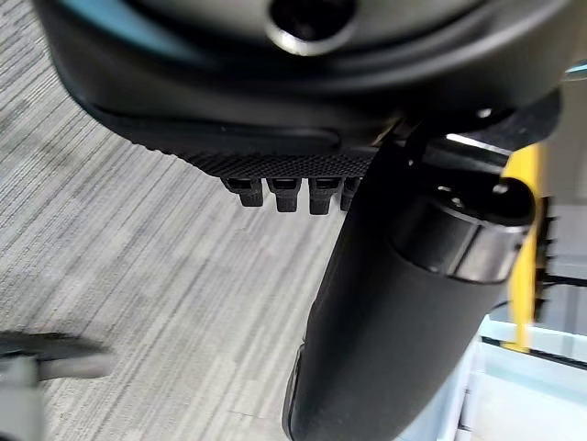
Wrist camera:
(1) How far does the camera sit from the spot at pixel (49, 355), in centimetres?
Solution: Depth: 47.4 cm.
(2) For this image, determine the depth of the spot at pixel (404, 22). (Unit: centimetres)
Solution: That's 4.0 cm.
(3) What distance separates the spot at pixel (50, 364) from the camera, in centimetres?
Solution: 47.7 cm from the camera.
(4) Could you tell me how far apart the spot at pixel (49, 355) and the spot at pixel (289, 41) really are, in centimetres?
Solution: They're about 65.6 cm apart.
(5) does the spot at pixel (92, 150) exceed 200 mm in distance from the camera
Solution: yes
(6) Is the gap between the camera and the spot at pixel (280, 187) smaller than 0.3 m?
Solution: yes
